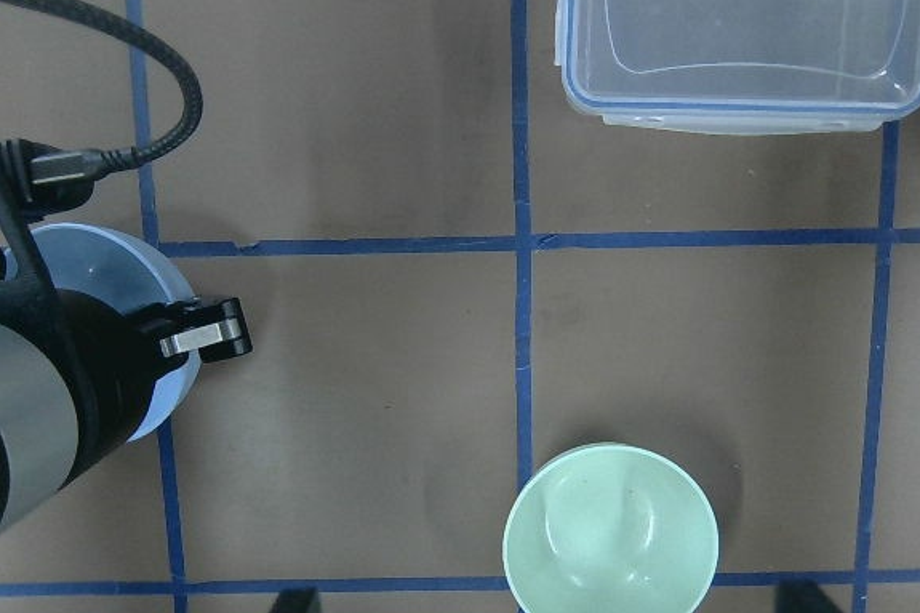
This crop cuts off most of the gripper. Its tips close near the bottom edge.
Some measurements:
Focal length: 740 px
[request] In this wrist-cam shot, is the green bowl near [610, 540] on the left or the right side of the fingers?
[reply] Going by the photo, right.
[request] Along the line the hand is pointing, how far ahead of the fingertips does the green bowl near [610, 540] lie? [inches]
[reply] 13.6 in along the approach axis.
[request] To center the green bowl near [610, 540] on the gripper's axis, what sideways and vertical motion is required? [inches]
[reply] The gripper should go 2.8 in to the right and 4.9 in down.
